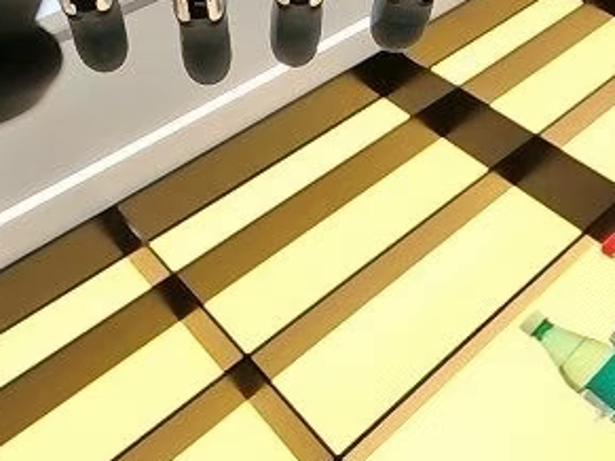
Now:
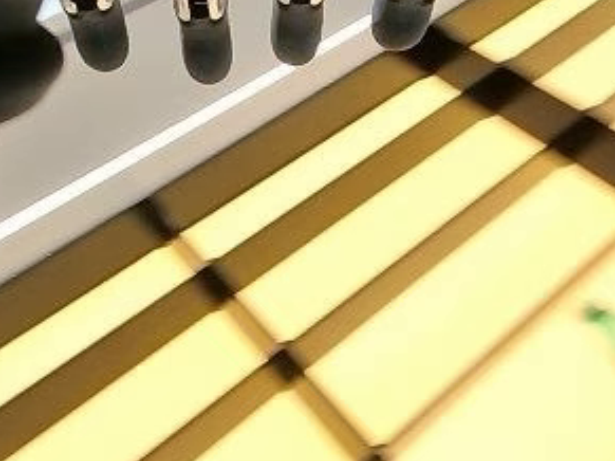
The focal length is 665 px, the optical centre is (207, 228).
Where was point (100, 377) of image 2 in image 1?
[62, 389]
